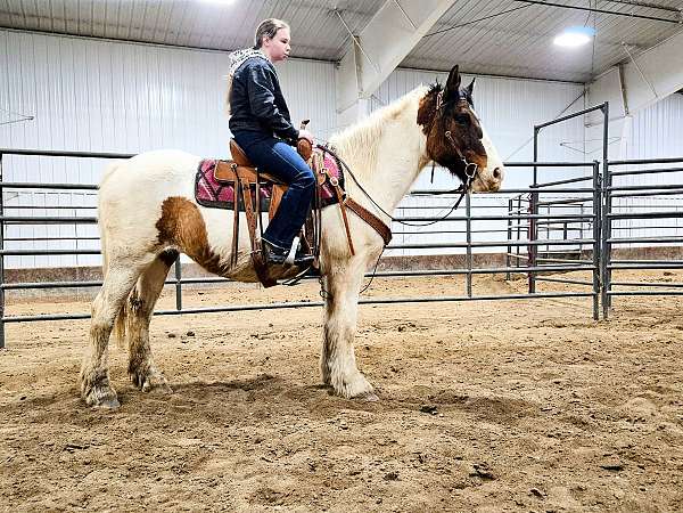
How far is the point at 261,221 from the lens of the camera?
9.40 feet

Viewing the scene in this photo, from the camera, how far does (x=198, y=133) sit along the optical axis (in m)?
11.8

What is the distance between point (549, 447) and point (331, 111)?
11520 millimetres

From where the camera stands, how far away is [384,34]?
10.5 m

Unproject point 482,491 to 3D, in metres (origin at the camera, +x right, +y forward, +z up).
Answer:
(0.51, 1.82, -0.86)

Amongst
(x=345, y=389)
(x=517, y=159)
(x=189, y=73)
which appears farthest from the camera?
(x=517, y=159)

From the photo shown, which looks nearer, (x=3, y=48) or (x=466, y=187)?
(x=466, y=187)

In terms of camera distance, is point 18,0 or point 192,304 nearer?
point 192,304

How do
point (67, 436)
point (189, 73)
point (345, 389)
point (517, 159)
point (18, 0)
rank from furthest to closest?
point (517, 159) > point (189, 73) > point (18, 0) > point (345, 389) > point (67, 436)

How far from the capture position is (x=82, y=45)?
10680 mm

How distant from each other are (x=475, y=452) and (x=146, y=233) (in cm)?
210

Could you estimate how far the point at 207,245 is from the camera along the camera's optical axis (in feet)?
9.45

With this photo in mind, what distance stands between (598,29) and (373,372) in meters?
12.0

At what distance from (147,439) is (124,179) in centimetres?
147

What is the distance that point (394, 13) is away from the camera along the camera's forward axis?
32.7 ft

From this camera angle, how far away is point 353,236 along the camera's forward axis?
2982 mm

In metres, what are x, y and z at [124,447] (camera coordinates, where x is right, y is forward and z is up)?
(-0.98, 2.25, -0.86)

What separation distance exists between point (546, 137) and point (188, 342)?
13448mm

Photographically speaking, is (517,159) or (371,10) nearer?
(371,10)

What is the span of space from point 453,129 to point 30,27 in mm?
10813

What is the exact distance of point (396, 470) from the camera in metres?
1.98

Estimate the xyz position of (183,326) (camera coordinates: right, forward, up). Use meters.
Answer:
(-1.81, 5.73, -0.81)

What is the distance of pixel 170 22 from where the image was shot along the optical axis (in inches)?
413
